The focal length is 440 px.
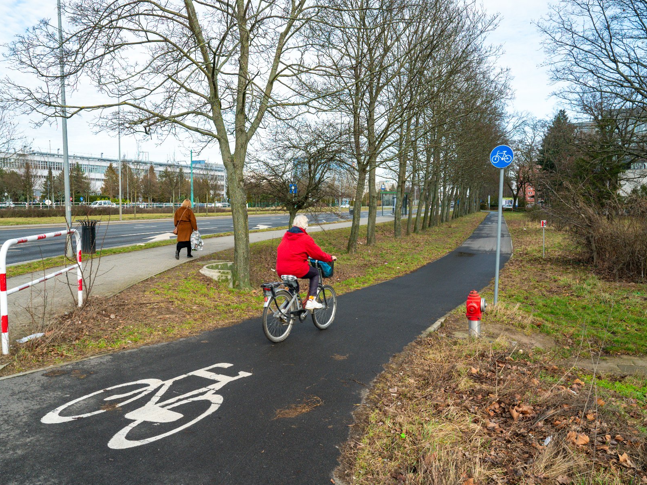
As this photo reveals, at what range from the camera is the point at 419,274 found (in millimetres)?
13898

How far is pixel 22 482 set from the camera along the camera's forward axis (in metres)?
2.92

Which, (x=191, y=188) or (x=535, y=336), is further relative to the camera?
(x=191, y=188)

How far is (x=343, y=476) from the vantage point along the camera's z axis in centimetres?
320

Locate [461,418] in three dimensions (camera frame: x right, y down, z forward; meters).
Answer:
(1.26, 1.61, 4.02)

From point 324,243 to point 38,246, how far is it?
37.6 feet

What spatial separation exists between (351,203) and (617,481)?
86.1 feet

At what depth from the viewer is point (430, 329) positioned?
7408 mm

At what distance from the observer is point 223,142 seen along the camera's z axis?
31.0ft

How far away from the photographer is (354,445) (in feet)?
11.9

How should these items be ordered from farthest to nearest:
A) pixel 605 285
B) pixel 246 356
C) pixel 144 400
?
1. pixel 605 285
2. pixel 246 356
3. pixel 144 400

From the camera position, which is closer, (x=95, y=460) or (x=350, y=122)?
(x=95, y=460)

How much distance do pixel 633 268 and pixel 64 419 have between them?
1365cm

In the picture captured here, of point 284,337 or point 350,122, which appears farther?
point 350,122

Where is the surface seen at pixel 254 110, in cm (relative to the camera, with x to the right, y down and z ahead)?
(-158, -302, 998)

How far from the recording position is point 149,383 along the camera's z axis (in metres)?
4.68

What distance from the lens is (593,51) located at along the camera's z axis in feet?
51.9

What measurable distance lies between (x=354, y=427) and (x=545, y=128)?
49484mm

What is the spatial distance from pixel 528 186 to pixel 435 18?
57.5 meters

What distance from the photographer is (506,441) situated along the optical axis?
12.1 ft

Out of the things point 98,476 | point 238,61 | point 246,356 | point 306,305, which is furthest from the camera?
point 238,61

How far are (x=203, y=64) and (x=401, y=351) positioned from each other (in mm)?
6357

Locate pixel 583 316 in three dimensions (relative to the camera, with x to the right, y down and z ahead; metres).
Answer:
(5.05, 1.44, 8.65)
